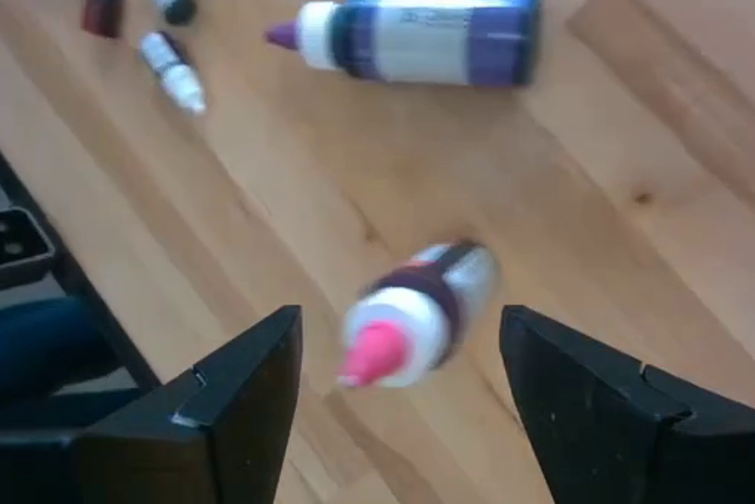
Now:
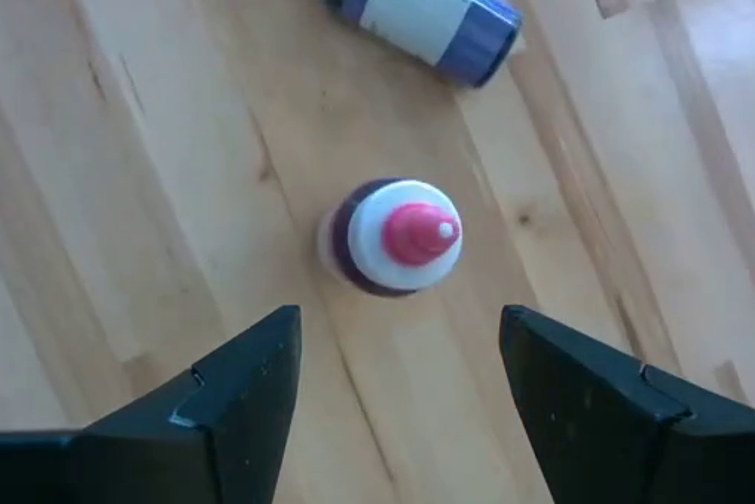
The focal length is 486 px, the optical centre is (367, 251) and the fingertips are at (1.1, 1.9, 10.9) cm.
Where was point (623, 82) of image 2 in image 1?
out of view
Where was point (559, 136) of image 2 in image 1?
[667, 81]
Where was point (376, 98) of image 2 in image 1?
[438, 133]
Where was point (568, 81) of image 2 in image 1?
[656, 7]
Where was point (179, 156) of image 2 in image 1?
[307, 244]
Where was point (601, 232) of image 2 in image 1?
out of view
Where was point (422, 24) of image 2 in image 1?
[432, 54]
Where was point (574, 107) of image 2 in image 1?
[678, 34]
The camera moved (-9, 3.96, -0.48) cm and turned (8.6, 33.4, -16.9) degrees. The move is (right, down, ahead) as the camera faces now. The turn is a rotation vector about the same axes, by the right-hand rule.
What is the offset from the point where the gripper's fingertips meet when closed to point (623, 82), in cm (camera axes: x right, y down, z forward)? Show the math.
Same point in image 1: out of view, so can't triangulate
Depth ~ 23.8 cm
Right of the camera ~ 12.7 cm
Down from the camera ~ -8.4 cm
From the fingertips = (right, down, depth) - fingertips = (12.7, -8.4, 23.8) - (1.1, 1.9, 10.9) = (11.6, -10.3, 12.9) cm
If I closed now, would that point be between the fingertips? no
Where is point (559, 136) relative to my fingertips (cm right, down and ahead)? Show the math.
Same point in image 1: (667, 81)
Lens distortion: small
Without the rotation = (667, 81) rotated by (-8.6, -33.4, 16.9) degrees = (371, 219)
Disparity in x = 371 - 559 = -188 px
Pixels from centre = 371 - 367 = 4 px
Depth = (focal length * move right - pixels from centre * move ahead) / disparity = (486 * (-9) - 4 * (-0.48)) / (-188) = (-4374 - (-1.92)) / (-188) = -4372.08 / (-188) = 23.3 cm
Right of the camera = (x - centre x) * depth / focal length = (559 - 367) * 23.3 / 486 = 9.2 cm
Down from the camera = (y - centre y) * depth / focal length = (136 - 251) * 23.3 / 486 = -5.5 cm
From the fingertips = (right, down, depth) - fingertips = (9.2, -5.5, 23.3) - (1.1, 1.9, 10.9) = (8.1, -7.4, 12.4) cm
If I closed now, would that point be between the fingertips? no
